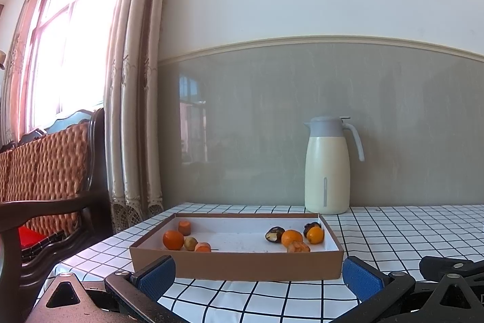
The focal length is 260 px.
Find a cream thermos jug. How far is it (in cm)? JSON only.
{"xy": [327, 166], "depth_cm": 67.2}
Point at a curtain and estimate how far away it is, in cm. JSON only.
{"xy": [134, 97], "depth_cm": 76.4}
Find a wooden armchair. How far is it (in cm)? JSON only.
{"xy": [46, 179], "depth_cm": 87.9}
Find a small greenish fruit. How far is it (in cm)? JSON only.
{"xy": [190, 243], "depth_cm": 45.6}
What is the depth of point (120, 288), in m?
0.080
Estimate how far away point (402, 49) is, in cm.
66.1
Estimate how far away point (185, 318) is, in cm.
27.9
